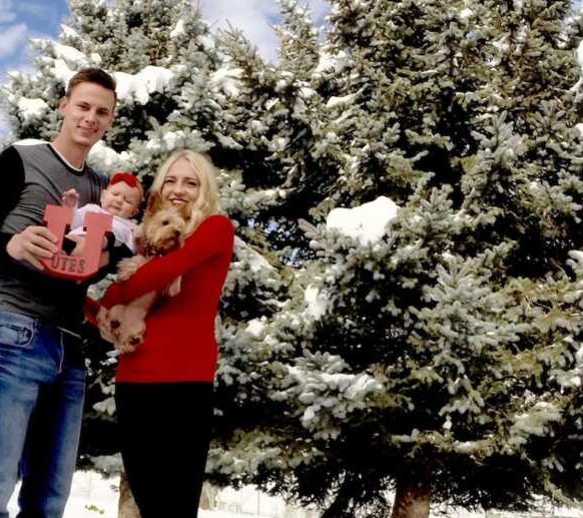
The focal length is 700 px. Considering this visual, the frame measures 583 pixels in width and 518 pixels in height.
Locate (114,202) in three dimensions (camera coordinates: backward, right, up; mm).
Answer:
(-2905, -722, 230)

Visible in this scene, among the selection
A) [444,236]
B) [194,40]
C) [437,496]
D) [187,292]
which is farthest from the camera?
[194,40]

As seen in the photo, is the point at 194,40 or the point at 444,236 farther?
the point at 194,40

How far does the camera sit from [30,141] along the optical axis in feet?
10.0

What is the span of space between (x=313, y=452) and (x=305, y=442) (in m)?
0.25

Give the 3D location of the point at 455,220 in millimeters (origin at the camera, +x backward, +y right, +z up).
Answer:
(-7016, 1660, 386)

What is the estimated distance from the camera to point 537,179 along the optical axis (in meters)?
8.37

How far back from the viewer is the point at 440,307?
6.41 meters

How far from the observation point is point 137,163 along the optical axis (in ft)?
28.4

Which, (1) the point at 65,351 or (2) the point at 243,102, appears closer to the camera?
(1) the point at 65,351

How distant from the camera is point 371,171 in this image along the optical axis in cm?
844

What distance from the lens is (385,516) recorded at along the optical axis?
370 inches

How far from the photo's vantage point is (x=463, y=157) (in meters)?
8.68

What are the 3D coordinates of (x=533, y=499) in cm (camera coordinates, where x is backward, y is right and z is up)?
(-813, 285, -283)

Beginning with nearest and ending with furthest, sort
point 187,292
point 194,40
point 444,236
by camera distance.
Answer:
1. point 187,292
2. point 444,236
3. point 194,40

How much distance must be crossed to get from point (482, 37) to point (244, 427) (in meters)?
5.76

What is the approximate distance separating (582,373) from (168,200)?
16.0ft

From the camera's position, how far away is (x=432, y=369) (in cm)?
677

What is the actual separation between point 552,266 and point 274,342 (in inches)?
150

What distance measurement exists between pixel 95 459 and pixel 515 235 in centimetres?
585

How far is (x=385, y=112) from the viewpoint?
8.65 meters

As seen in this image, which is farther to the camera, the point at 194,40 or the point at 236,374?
the point at 194,40

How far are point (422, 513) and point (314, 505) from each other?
242 centimetres
